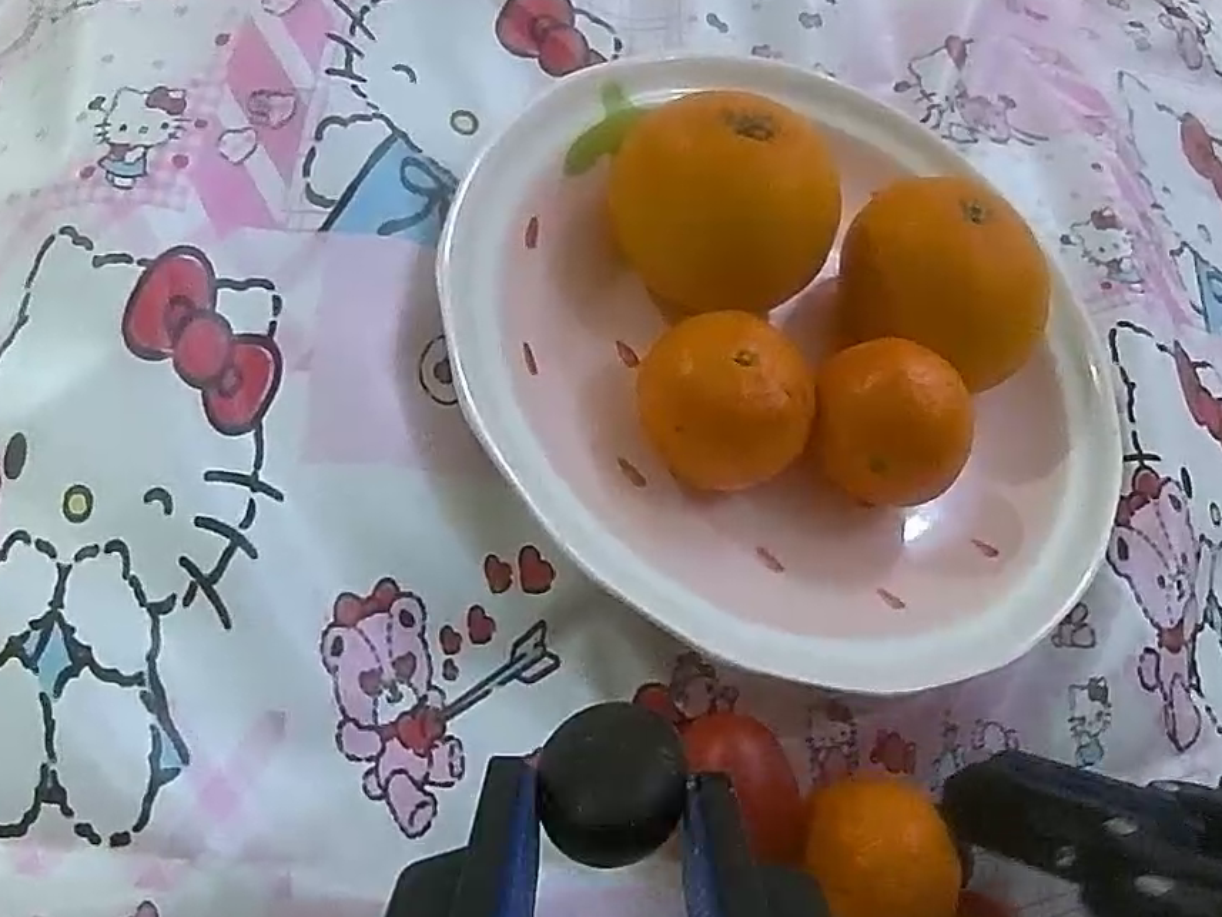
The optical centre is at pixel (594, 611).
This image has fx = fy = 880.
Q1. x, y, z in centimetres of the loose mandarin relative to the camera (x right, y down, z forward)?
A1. 5.6, 6.0, 16.8

